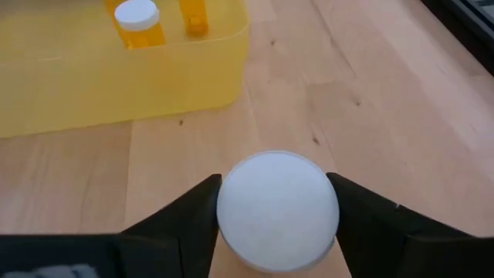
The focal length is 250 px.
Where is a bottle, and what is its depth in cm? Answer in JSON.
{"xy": [136, 12], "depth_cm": 15.7}
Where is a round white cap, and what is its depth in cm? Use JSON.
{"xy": [279, 211], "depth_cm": 8.8}
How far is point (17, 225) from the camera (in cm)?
15.1
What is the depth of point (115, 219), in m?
0.152
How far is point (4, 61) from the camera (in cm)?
22.4
